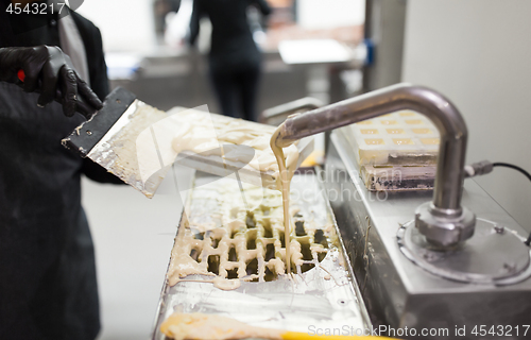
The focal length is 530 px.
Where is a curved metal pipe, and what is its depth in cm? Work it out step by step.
Location: (449, 150)
Edge pixels: (341, 101), (473, 214)
Span in the image = sqrt((473 - 341)^2 + (214 - 101)^2) = 174 px
Actual span ≈ 27.0 cm
Depth = focal length * actual span / span in the image = 530 * 27.0 / 174 = 82.2 cm
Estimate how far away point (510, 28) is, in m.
1.05
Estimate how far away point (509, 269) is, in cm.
82.8
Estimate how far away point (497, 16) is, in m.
1.08
